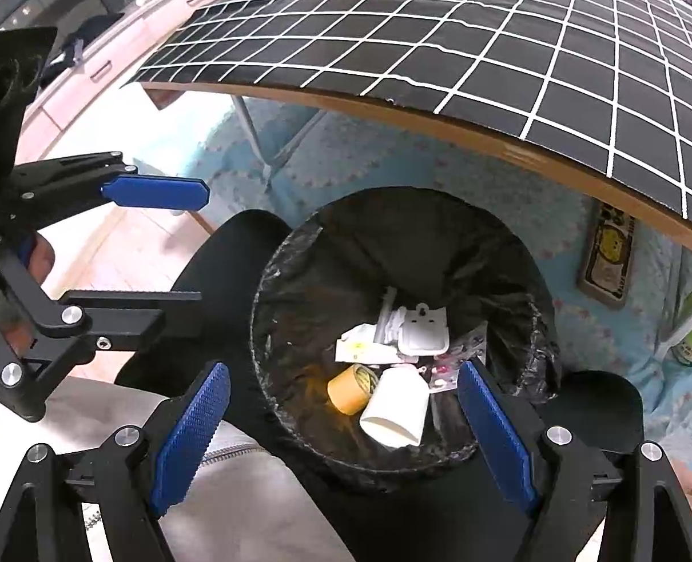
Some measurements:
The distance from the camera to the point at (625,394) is 241 mm.
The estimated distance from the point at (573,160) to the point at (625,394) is 247 mm.
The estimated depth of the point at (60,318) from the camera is 78 mm.
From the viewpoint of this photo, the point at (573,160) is 140 mm away.
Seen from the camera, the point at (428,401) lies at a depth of 348 mm.
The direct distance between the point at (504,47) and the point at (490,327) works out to 233 mm.
